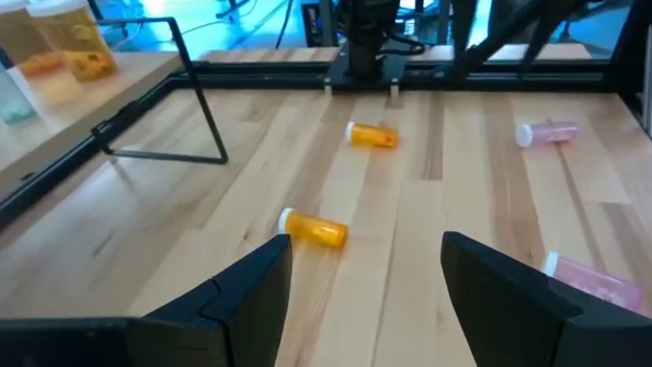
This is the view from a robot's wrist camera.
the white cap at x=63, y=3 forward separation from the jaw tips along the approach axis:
0.24 meters
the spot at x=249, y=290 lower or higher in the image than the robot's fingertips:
lower
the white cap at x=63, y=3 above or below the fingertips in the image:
above
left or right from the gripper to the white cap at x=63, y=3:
left
